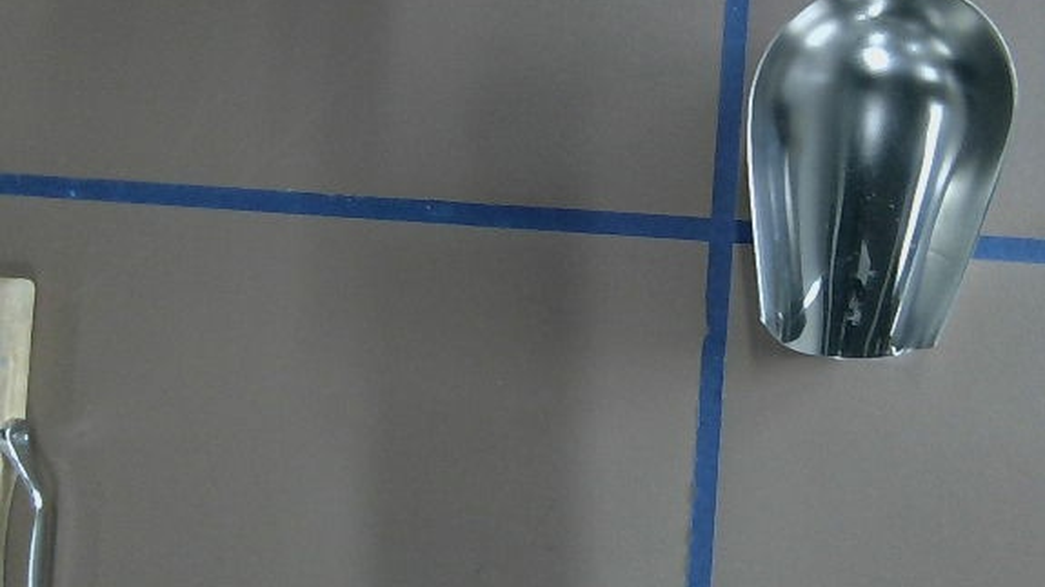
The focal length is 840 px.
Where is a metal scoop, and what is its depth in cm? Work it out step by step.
Location: (885, 89)
Endpoints: (768, 52), (1012, 113)
Size in the image = sqrt((1012 - 768)^2 + (113 - 52)^2) = 252 px
True size: about 9.2 cm
Distance = focal length * true size / size in the image = 840 * 9.2 / 252 = 30.7 cm
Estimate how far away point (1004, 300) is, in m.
0.346
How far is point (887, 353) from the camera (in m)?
0.332
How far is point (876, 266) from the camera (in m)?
0.327
